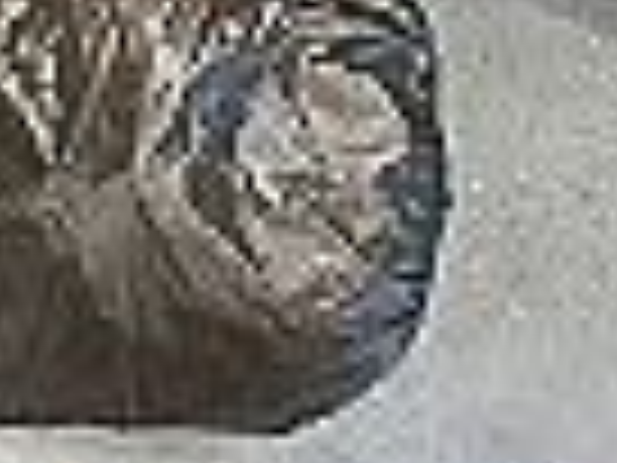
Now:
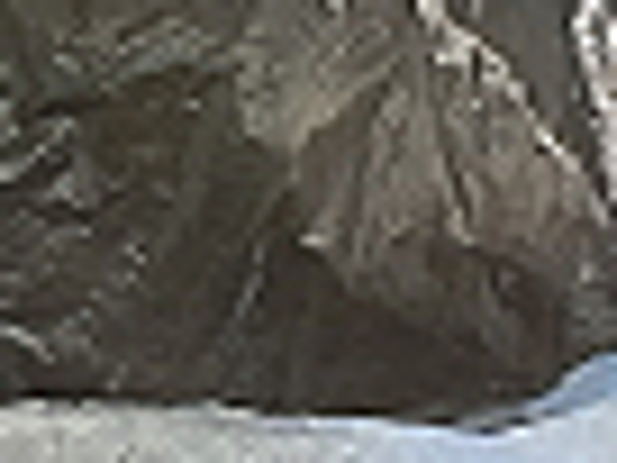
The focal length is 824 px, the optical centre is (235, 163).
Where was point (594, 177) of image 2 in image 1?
[255, 268]
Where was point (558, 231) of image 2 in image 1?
[242, 302]
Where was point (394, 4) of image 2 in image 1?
[129, 180]
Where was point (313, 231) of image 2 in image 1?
[105, 307]
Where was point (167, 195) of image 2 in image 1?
[21, 290]
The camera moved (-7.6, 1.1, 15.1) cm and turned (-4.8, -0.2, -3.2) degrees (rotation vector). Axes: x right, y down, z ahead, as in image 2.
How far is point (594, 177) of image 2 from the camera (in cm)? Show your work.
Match in image 1: (255, 268)
Lens distortion: small
Without the rotation = (255, 268) rotated by (4.8, 0.2, 3.2) degrees = (254, 199)
Parallax in x = 254 - 594 = -340 px
Pixels from centre = 254 - 235 = 19 px
Depth = (focal length * move right - pixels from centre * move ahead) / parallax = (824 * (-7.6) - 19 * 15.1) / (-340) = (-6262.4 - 286.9) / (-340) = -6549.3 / (-340) = 19.3 cm
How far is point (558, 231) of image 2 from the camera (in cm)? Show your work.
Match in image 1: (242, 302)
Lens distortion: small
Without the rotation = (242, 302) rotated by (4.8, 0.2, 3.2) degrees = (239, 232)
Parallax in x = 239 - 558 = -319 px
Pixels from centre = 239 - 235 = 4 px
Depth = (focal length * move right - pixels from centre * move ahead) / parallax = (824 * (-7.6) - 4 * 15.1) / (-319) = (-6262.4 - 60.4) / (-319) = -6322.8 / (-319) = 19.8 cm
